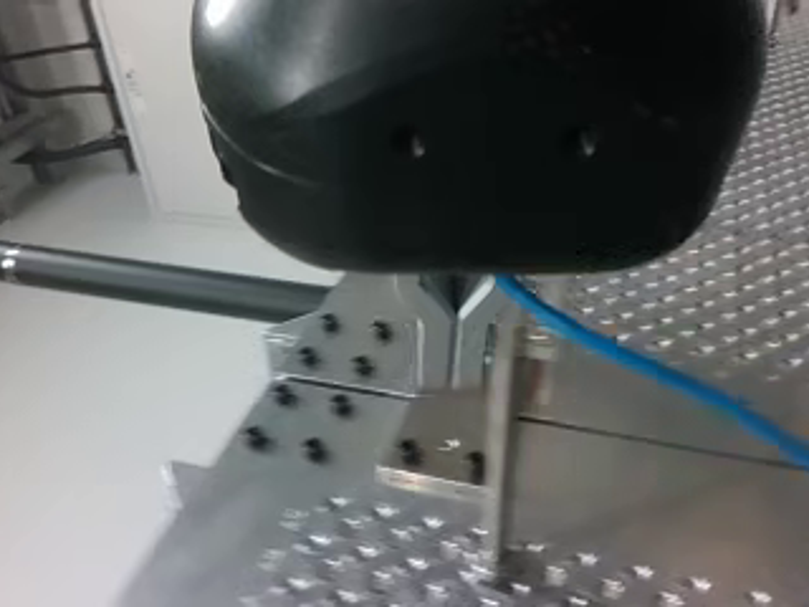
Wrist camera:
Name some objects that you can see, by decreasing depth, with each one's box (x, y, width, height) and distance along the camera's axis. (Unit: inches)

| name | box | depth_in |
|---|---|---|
| black bolt | [273, 384, 25, 23] | 14.5 |
| black bolt | [331, 395, 23, 22] | 14.2 |
| black bolt | [243, 425, 28, 25] | 13.6 |
| black bolt | [303, 438, 26, 25] | 13.3 |
| black bolt | [397, 438, 25, 30] | 12.8 |
| black bolt | [465, 450, 20, 36] | 12.6 |

